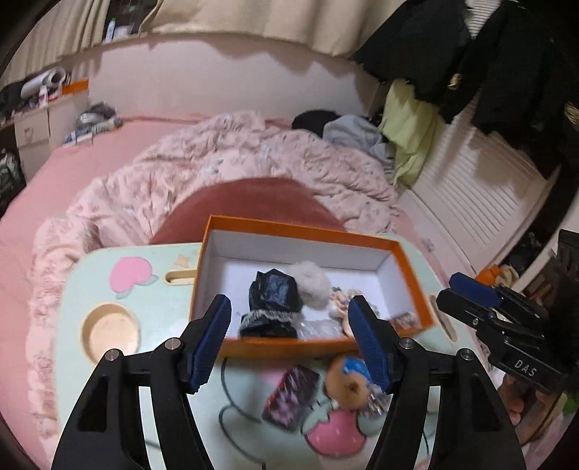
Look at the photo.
(1) please estimate depth for the orange box at pixel (311, 230)
Round it.
Solution: about 23 centimetres
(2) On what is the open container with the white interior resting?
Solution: It is resting on a pale green table with a printed design.
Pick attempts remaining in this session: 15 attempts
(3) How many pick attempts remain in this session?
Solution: There are 15 attempts remaining in this session.
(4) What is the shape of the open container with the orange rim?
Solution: The open container is rectangular.
(5) how far away is the pale green lap table at pixel (152, 300) from the dark patterned pack at pixel (291, 396)
Round it.
Solution: about 16 centimetres
(6) So how far away from us is the white pompom at pixel (309, 278) in this picture? Round it.
Solution: about 23 centimetres
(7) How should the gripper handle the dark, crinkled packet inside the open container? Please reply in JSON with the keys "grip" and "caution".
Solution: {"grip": "Close the fingers gently around the packet and lift it straight up.", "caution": "Avoid squeezing hard, and keep clear of the container walls and neighbouring items."}
